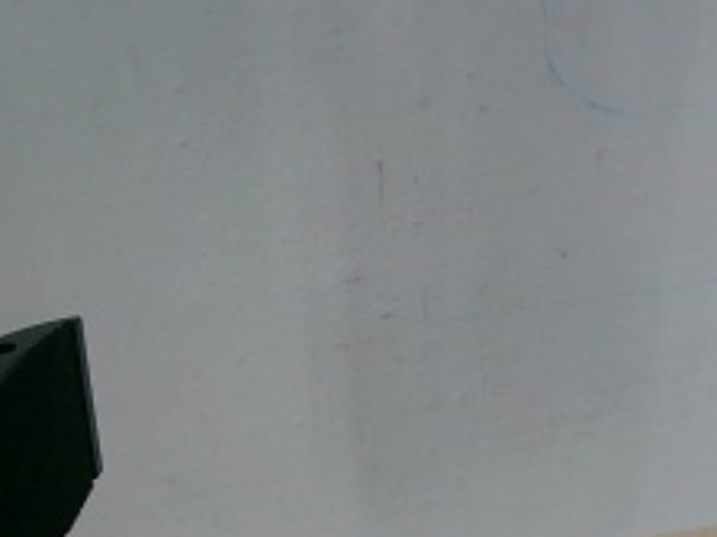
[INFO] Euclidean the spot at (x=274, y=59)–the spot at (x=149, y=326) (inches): 4.3
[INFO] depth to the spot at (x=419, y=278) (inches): 10.7
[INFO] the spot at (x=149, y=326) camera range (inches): 10.4
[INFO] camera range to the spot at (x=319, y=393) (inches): 11.1
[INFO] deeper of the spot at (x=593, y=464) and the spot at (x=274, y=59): spot at (x=593, y=464)
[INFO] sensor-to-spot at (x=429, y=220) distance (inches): 10.5
